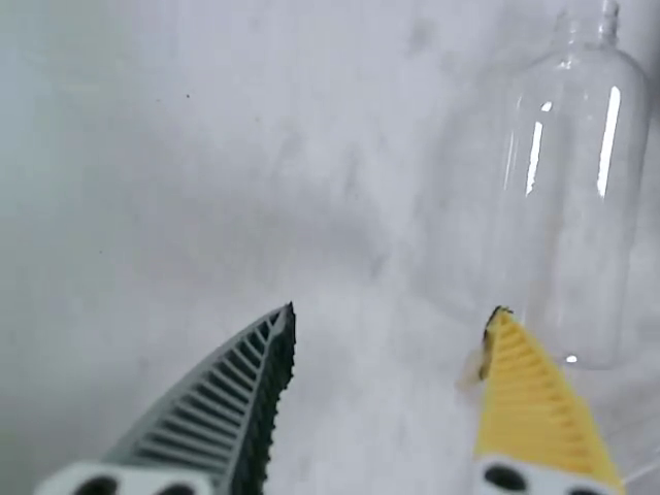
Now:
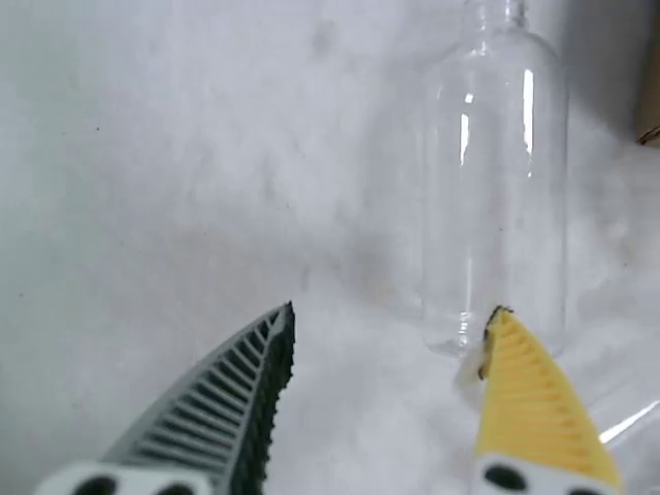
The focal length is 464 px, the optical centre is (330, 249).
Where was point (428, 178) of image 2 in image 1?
[501, 185]
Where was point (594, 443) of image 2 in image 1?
on the gripper
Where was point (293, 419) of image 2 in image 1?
[343, 401]
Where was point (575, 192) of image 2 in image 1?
[645, 215]
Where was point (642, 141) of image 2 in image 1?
out of view
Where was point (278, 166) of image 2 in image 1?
[355, 156]
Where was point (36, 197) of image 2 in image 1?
[116, 160]
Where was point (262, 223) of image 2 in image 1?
[333, 210]
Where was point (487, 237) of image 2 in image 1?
[553, 249]
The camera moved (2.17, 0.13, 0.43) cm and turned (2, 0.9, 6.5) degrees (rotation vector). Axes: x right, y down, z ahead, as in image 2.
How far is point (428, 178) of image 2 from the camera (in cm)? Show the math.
In image 1: (501, 185)
Lens distortion: small
Without the rotation = (501, 185) rotated by (-2, -0.9, -6.5) degrees = (485, 183)
Parallax in x = 485 − 428 = 57 px
Pixels from centre = 485 − 330 = 155 px
Depth = (focal length × move right − pixels from centre × move ahead) / parallax = (464 × 2.17 − 155 × 0.43) / 57 = (1006.88 − 66.65) / 57 = 940.23 / 57 = 16.5 cm
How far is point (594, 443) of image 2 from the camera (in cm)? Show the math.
In image 1: it moves with the camera, so can't triangulate
Estimated depth ≈ 8.2 cm
